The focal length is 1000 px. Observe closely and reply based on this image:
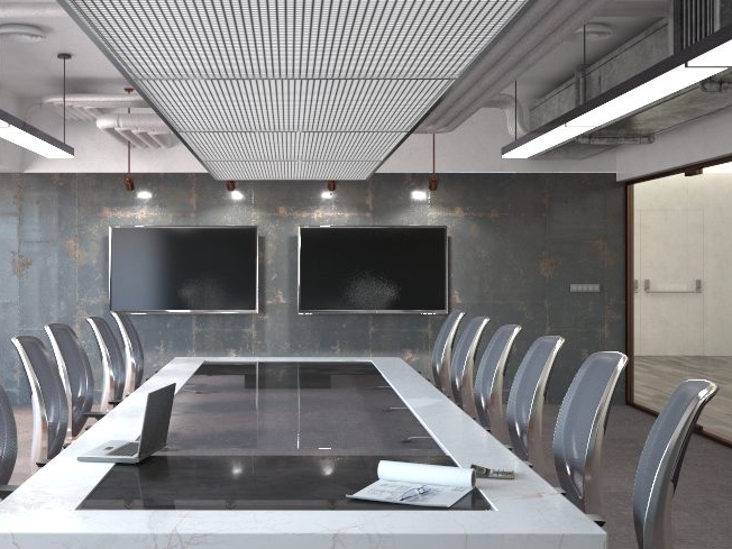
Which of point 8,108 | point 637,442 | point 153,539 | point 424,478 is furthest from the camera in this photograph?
point 8,108

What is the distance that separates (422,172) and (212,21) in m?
7.92

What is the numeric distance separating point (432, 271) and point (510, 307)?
3.14ft

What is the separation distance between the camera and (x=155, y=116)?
8.98m

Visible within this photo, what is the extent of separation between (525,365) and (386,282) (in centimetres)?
548

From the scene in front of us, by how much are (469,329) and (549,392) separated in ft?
13.7

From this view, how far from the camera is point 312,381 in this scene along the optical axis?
6753 mm

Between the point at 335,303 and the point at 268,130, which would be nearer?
the point at 268,130

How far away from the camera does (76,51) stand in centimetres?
827

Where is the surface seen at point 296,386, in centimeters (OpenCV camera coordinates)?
(-45, 73, 644)

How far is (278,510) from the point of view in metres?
3.22

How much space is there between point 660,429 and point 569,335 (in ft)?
25.7

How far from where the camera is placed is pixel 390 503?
11.0 feet

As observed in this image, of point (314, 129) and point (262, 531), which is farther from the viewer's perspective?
point (314, 129)

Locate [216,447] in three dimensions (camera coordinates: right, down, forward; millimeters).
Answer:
(-650, 750, 4293)

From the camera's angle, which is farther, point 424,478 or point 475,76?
point 475,76

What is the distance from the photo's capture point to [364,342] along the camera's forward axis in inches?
431

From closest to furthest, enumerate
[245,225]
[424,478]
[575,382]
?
1. [424,478]
2. [575,382]
3. [245,225]

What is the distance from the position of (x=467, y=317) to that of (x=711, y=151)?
3315 mm

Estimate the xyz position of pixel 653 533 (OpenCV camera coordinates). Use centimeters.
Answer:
(86, 78, 310)

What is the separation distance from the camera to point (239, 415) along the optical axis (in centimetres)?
518

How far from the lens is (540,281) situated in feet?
36.4

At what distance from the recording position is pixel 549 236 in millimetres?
11087
